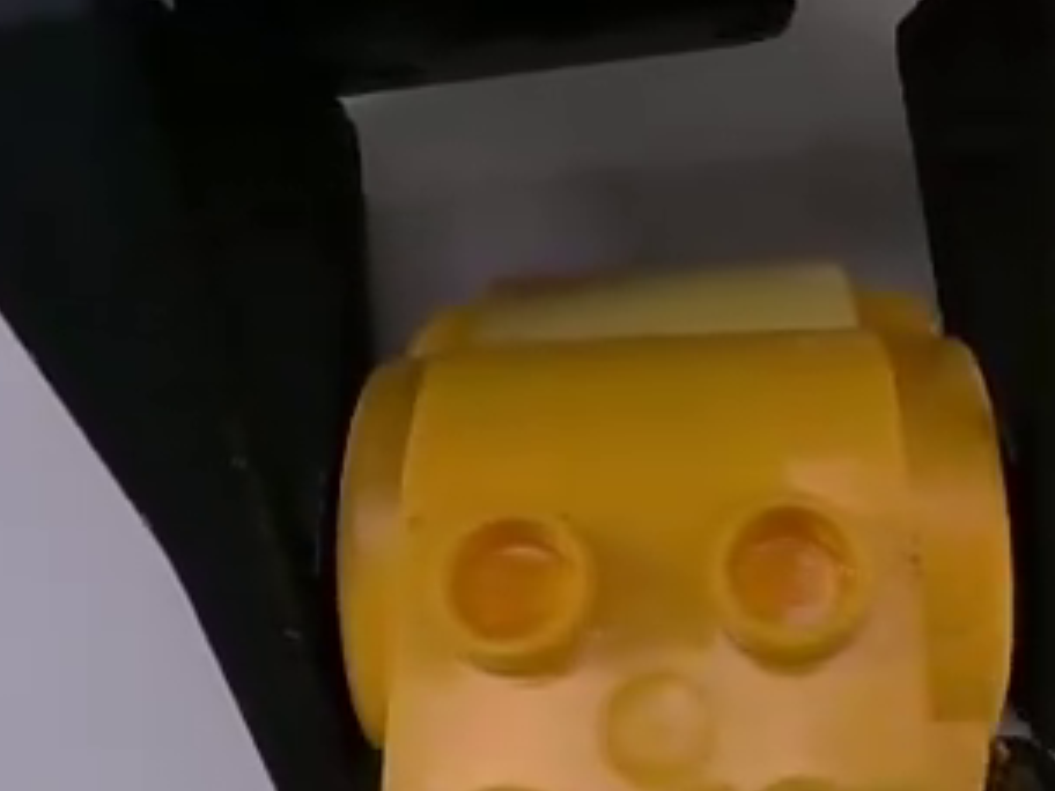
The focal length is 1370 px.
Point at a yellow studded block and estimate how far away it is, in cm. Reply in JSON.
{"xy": [678, 591], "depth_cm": 7.9}
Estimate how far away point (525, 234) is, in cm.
16.0
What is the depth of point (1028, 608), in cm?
11.4
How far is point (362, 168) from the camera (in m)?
0.16
